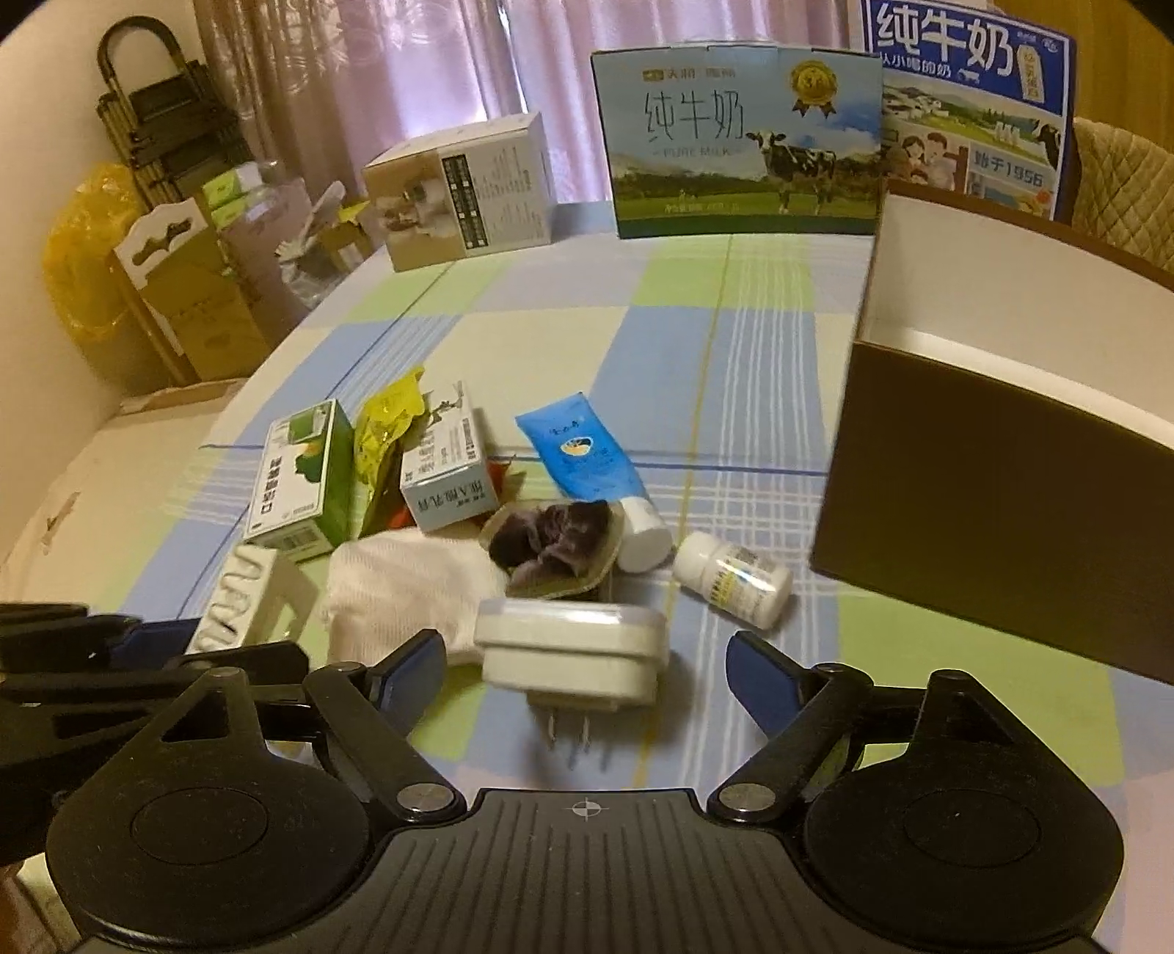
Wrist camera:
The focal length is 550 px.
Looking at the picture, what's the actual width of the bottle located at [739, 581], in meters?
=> 0.027 meters
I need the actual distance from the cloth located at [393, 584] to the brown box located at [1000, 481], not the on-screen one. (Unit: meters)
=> 0.231 meters
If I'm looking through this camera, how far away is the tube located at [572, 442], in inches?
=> 12.4 inches
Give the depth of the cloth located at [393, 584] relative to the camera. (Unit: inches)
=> 8.2 inches
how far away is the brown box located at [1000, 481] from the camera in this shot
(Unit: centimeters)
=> 15.1 centimeters
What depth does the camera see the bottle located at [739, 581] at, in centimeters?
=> 21.3 centimeters
